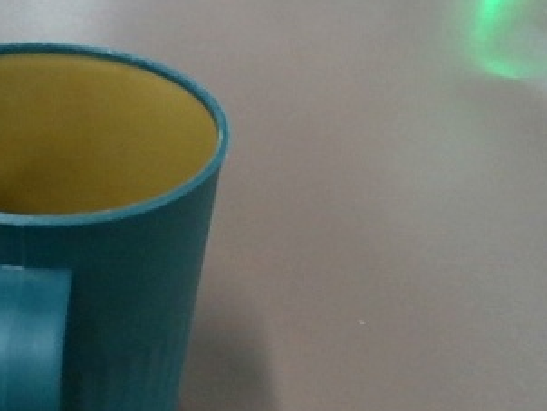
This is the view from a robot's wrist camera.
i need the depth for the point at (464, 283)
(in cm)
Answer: 28.8
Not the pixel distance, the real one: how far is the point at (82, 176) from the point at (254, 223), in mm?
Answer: 108
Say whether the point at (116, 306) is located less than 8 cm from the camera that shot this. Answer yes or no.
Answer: no
